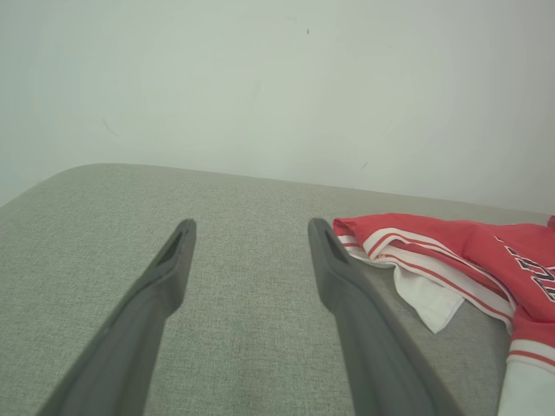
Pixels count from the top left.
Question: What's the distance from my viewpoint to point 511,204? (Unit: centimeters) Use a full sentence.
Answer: Along the camera's viewing axis, point 511,204 is 75.6 cm out.

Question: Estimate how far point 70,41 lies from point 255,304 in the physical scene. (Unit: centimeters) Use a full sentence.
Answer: Point 255,304 and point 70,41 are 62.6 cm apart.

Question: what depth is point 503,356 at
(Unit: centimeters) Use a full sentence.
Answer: The z-distance from the camera to point 503,356 is 23.8 cm.

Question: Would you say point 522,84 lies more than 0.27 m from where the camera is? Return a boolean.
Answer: true

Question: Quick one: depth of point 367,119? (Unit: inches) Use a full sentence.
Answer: Point 367,119 sits 24.9 in from the camera.

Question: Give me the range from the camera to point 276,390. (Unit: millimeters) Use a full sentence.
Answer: Point 276,390 is at a depth of 185 mm.

